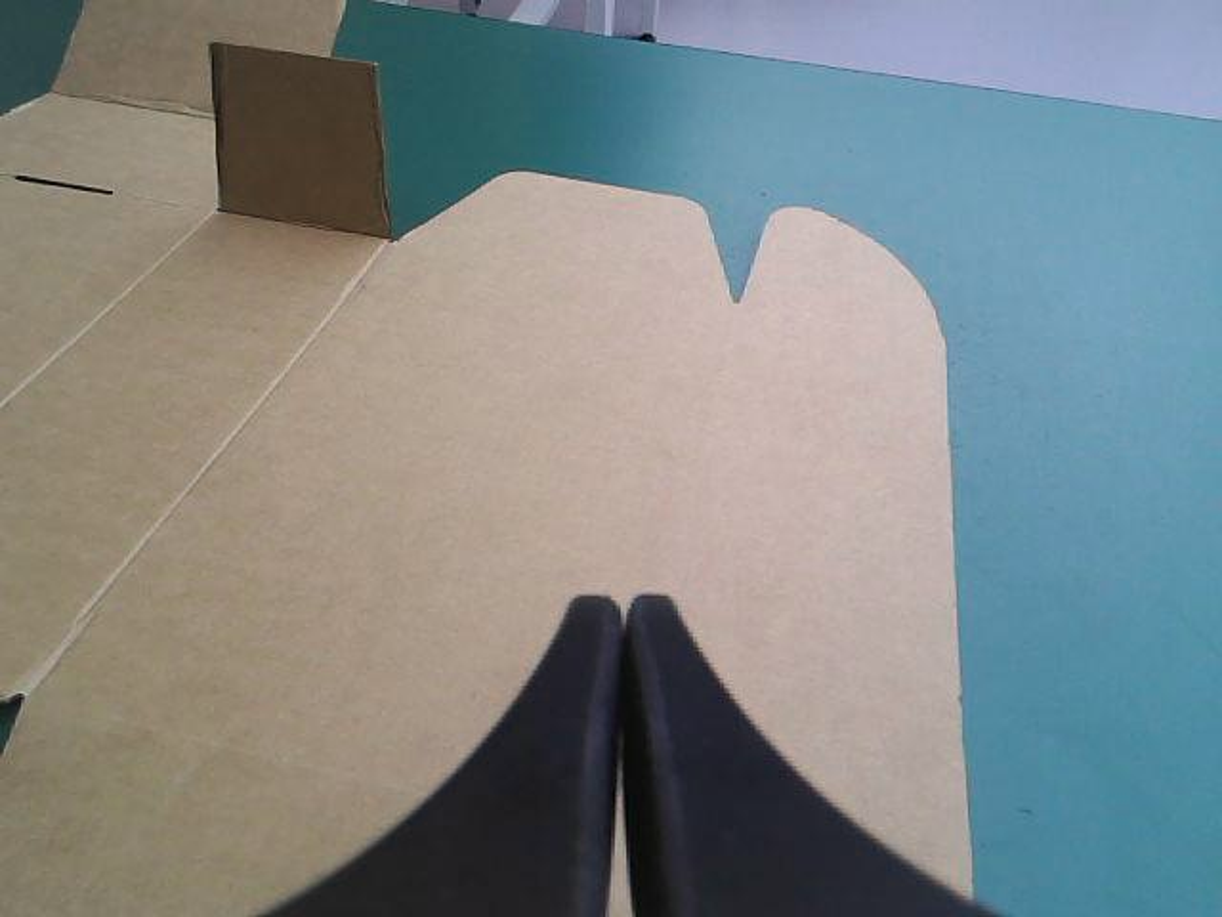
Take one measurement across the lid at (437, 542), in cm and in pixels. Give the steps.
Real size ≈ 29.6 cm
Edge pixels: (143, 553), (952, 525)
Size in the image = √((952 − 143)² + (553 − 525)²) = 809 px
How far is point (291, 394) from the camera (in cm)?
39.8
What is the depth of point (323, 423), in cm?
38.6
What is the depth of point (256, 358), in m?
0.415
